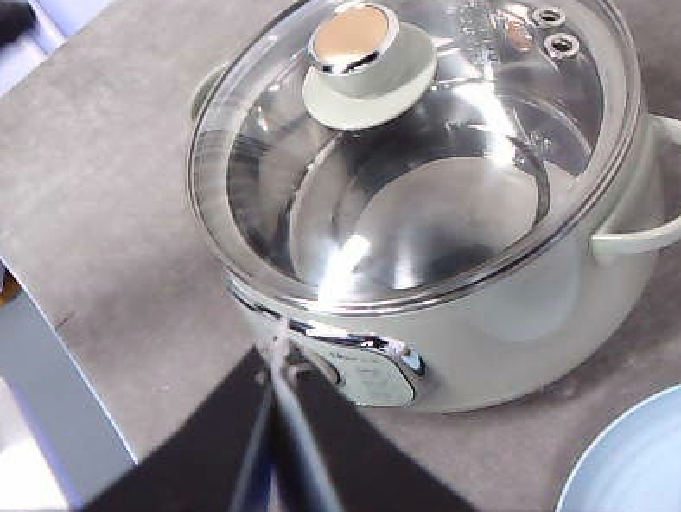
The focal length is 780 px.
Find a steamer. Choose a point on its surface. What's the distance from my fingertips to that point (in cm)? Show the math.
Where the fingertips would meet: pixel (275, 362), depth ≈ 13.4 cm
Steamer: pixel (522, 300), depth ≈ 35.1 cm
Forward = object depth - fingertip depth = 35.1 - 13.4 = 21.7 cm
Right of the fingertips ≈ 11.1 cm
Down from the fingertips ≈ 1.4 cm
Straight-line distance = √(forward² + right² + down²) = √(21.7² + 11.1² + 1.4²) = 24.4 cm
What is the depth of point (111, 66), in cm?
79.3
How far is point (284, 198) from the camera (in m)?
0.498
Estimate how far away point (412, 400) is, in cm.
39.1
